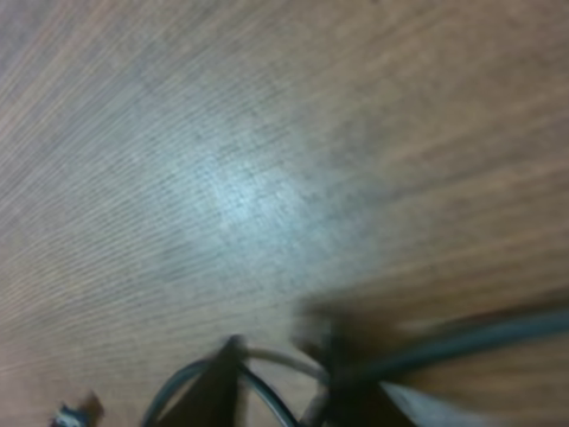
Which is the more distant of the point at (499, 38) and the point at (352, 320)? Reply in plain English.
The point at (352, 320).
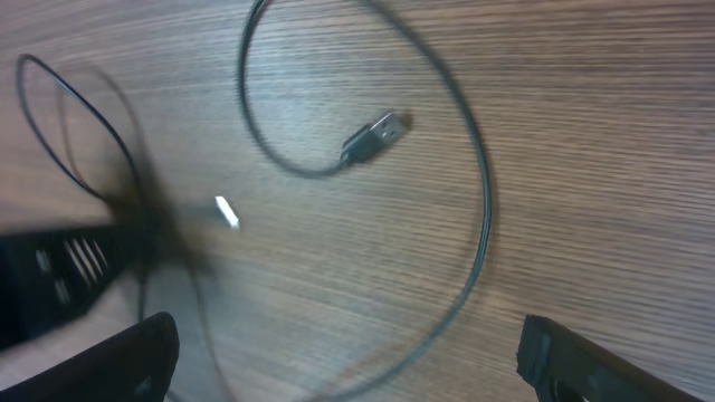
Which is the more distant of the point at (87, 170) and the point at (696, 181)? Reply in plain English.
The point at (87, 170).
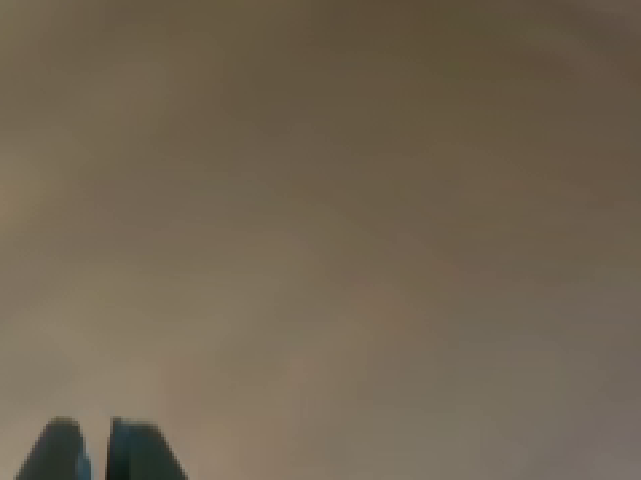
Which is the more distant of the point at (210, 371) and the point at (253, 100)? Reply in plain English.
The point at (253, 100).
